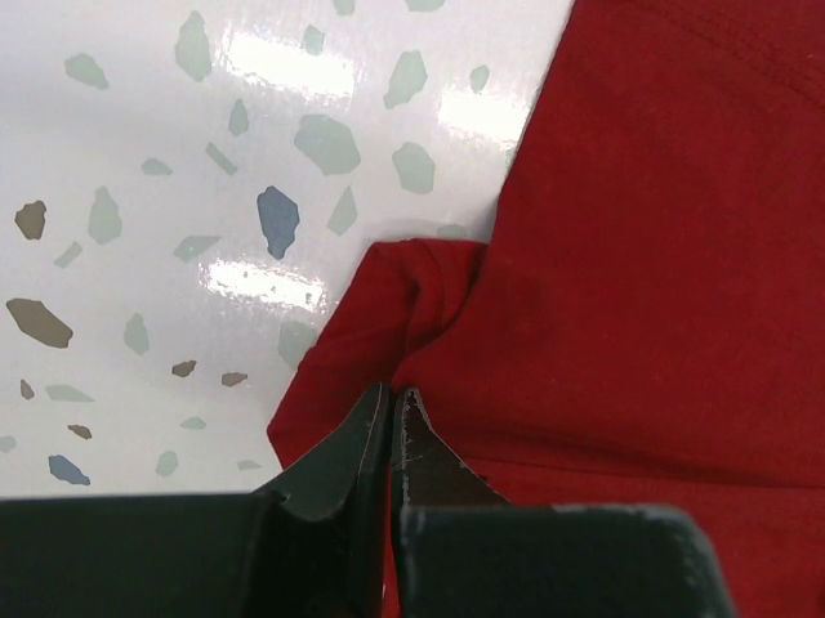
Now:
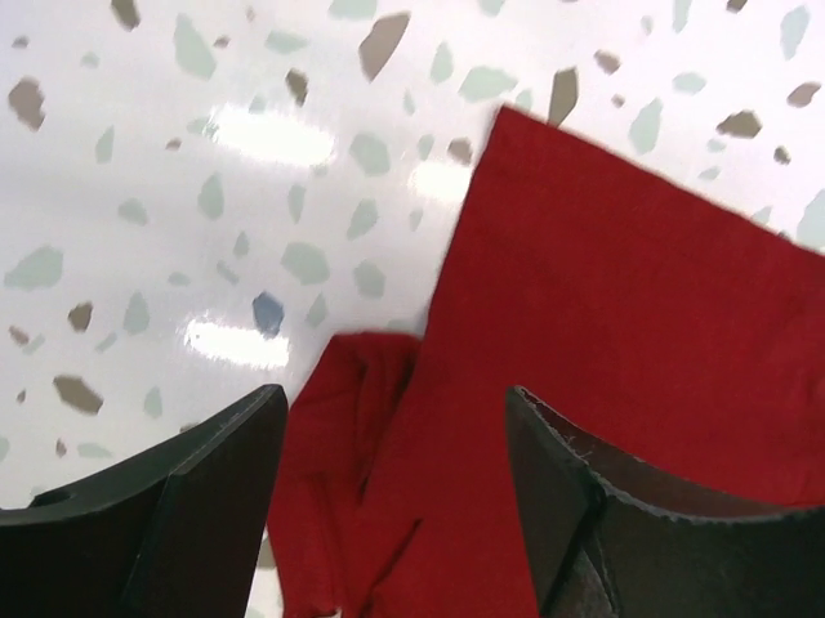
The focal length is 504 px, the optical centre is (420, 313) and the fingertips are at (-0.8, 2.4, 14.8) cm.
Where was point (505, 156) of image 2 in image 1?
out of view
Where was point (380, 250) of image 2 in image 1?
[429, 126]
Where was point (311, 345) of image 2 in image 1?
[338, 258]
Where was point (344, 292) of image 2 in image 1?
[381, 186]
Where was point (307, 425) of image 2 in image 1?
[337, 362]
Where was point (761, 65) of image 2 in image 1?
out of view
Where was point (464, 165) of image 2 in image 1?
out of view
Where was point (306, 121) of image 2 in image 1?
out of view
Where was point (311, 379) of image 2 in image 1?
[342, 303]
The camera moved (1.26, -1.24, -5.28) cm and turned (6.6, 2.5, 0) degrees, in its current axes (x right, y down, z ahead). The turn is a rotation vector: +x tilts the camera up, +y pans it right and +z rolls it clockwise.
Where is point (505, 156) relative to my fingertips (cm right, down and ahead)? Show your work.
Match in image 1: out of view, so can't triangulate
Estimated depth: about 20.3 cm
Right of the camera = (x - centre x) * depth / focal length = (505 - 420) * 20.3 / 504 = 3.4 cm
Down from the camera = (y - centre y) * depth / focal length = (156 - 313) * 20.3 / 504 = -6.3 cm
From the fingertips = (right, down, depth) - fingertips = (3.4, -6.3, 20.3) - (-0.8, 2.4, 14.8) = (4.2, -8.7, 5.5) cm
Between the fingers? no
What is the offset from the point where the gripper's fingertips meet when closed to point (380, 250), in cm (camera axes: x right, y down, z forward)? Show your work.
Match in image 1: (429, 126)
Lens distortion: small
With the camera's turn undone = (429, 126) rotated by (-6.6, -2.5, 0) degrees = (407, 190)
Parallax in y = 190 - 250 = -60 px
Pixels from centre = 190 - 313 = -123 px
Depth = (focal length * move down - pixels from centre * move ahead) / parallax = (504 * (-1.24) - (-123) * (-5.28)) / (-60) = (-624.96 - 649.44) / (-60) = -1274.4 / (-60) = 21.2 cm
Right of the camera = (x - centre x) * depth / focal length = (380 - 420) * 21.2 / 504 = -1.7 cm
Down from the camera = (y - centre y) * depth / focal length = (250 - 313) * 21.2 / 504 = -2.6 cm
From the fingertips = (right, down, depth) - fingertips = (-1.7, -2.6, 21.2) - (-0.8, 2.4, 14.8) = (-0.9, -5.0, 6.4) cm
Between the fingers? no
